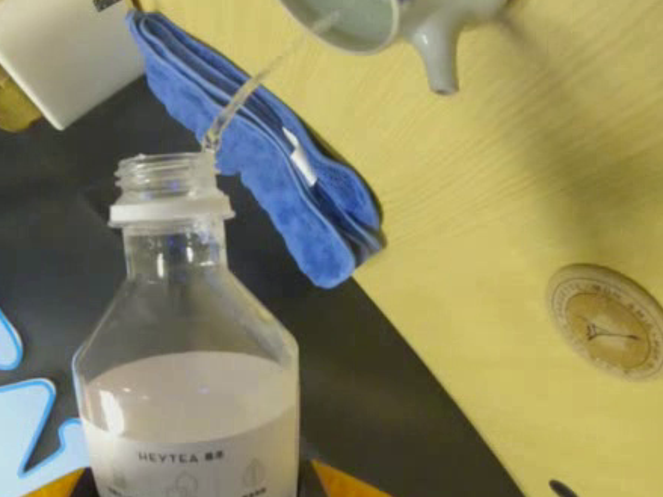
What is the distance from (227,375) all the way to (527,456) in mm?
519

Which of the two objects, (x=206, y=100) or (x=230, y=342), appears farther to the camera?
(x=206, y=100)

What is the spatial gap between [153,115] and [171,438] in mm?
535

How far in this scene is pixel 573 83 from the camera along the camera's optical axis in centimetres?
16.8

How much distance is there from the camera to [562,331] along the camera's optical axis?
30.2 cm

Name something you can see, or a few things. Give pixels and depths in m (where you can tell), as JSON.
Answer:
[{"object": "thin stream", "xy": [277, 58], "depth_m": 0.344}, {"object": "water bottle", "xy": [188, 428]}]

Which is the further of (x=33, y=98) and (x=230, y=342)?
(x=33, y=98)

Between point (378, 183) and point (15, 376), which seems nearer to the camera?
point (378, 183)

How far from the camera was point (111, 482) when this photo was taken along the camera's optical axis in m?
0.098

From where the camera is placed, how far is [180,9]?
383 millimetres

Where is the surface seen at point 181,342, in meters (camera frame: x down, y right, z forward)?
(0.025, -0.034, 0.106)

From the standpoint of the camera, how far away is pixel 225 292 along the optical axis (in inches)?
4.61

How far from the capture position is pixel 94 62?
0.474 metres

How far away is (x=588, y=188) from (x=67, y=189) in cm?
52.7

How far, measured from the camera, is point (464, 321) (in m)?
0.425

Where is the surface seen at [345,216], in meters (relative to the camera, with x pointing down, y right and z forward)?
(-0.031, 0.013, 0.424)

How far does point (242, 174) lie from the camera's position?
0.514 meters

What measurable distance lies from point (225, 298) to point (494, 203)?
0.211 meters
